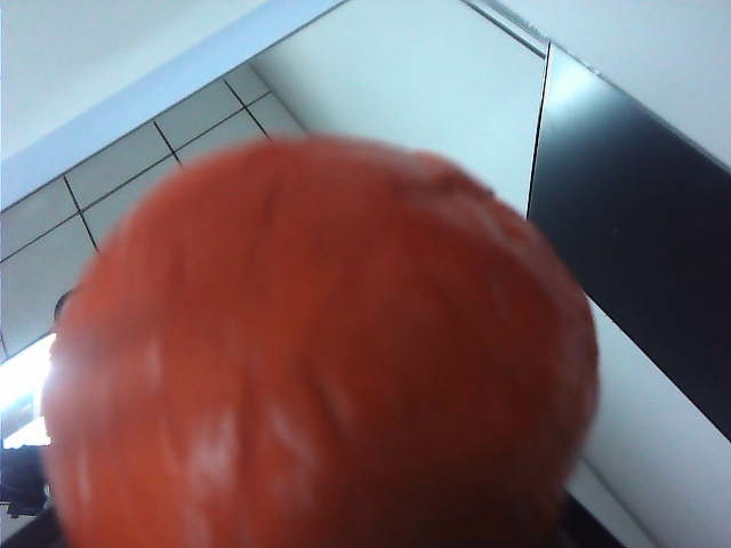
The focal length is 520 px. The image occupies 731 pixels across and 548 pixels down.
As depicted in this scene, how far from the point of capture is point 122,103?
18.8 centimetres

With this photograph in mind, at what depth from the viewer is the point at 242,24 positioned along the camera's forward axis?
7.72 inches

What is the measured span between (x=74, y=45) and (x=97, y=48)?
13mm

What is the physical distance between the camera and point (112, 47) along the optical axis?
0.678 ft

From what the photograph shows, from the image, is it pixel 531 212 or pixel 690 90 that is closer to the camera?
pixel 690 90

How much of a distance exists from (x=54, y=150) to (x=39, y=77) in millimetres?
47

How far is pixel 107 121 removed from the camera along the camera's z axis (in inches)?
7.24

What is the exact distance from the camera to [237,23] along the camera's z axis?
0.197m

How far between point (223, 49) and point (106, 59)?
0.167 feet

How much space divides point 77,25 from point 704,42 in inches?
9.22

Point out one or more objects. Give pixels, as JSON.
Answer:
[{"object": "orange", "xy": [321, 355]}]

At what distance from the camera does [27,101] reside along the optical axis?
0.201 metres

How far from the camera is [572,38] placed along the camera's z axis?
0.541ft

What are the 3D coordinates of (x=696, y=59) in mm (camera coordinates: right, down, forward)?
(95, -62, 153)

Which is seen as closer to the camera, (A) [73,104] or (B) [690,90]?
(B) [690,90]

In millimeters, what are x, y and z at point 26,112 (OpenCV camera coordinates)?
(-131, -61, 198)

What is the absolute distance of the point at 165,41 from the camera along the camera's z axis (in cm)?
20.2
